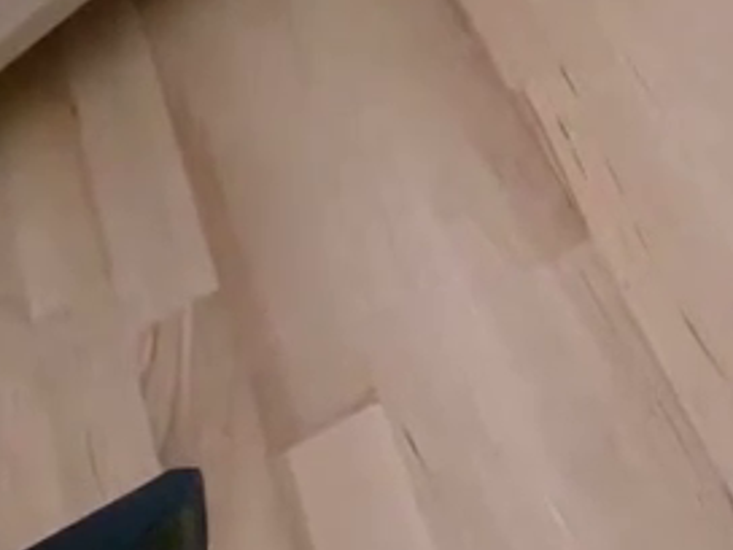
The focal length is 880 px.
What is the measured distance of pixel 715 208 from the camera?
291mm

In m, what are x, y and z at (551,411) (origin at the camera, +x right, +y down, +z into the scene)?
(0.061, 0.045, 0.285)

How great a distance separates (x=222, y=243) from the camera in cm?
37.1

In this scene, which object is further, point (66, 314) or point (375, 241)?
point (66, 314)

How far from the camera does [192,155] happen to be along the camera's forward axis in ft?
1.31

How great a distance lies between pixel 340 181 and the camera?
359 millimetres

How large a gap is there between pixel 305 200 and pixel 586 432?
0.15 m

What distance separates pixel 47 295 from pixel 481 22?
224mm

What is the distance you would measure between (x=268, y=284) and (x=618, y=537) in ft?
0.55

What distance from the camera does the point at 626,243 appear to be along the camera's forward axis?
0.30 metres

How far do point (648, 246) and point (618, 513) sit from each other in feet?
0.30

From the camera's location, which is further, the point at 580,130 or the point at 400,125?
the point at 400,125

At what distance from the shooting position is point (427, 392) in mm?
306

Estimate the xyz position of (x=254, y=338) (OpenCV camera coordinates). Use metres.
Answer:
(-0.043, 0.025, 0.345)

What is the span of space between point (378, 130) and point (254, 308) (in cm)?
8.8

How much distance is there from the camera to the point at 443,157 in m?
0.34

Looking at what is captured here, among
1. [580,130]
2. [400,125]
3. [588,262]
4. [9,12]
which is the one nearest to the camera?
[588,262]

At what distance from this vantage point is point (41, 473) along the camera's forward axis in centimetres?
36.2

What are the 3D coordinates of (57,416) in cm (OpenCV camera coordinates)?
(-13.0, 6.0, 37.1)

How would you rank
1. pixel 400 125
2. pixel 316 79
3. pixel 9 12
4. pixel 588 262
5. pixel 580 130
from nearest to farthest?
1. pixel 588 262
2. pixel 580 130
3. pixel 400 125
4. pixel 316 79
5. pixel 9 12

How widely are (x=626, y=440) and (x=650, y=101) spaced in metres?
0.12

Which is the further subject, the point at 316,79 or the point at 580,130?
the point at 316,79

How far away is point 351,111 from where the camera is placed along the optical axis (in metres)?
0.37
